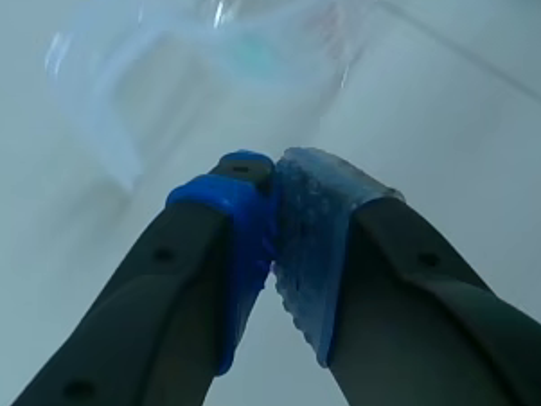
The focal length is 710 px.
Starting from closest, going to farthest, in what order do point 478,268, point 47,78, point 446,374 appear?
point 446,374
point 478,268
point 47,78

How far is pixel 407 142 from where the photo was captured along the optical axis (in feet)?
0.91

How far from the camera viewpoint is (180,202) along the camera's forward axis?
10.9 centimetres

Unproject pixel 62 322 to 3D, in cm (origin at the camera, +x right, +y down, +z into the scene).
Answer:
(-8.4, 4.8, 28.0)

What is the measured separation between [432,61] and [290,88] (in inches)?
2.24

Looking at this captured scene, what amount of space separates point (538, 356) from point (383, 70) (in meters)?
0.22

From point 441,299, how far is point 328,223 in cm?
3.1

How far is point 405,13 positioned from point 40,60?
16.4 centimetres

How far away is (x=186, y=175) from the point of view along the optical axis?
0.29 metres

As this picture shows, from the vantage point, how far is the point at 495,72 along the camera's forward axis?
27.7cm

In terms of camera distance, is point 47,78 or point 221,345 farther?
point 47,78

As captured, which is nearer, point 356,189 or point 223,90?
point 356,189

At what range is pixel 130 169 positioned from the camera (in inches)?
11.37

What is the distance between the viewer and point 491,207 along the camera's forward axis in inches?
10.39

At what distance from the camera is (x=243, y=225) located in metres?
0.11

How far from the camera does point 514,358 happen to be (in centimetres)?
7.5

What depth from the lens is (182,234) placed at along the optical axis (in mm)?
99

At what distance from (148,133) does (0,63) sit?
8.6 cm

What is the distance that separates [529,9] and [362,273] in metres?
0.22

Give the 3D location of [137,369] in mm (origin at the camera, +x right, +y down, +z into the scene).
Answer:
(-13, 17, 72)

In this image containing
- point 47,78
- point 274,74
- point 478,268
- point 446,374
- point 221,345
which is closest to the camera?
point 446,374

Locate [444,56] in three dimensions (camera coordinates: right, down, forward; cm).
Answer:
(6.8, -5.8, 28.2)

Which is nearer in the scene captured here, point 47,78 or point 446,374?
point 446,374
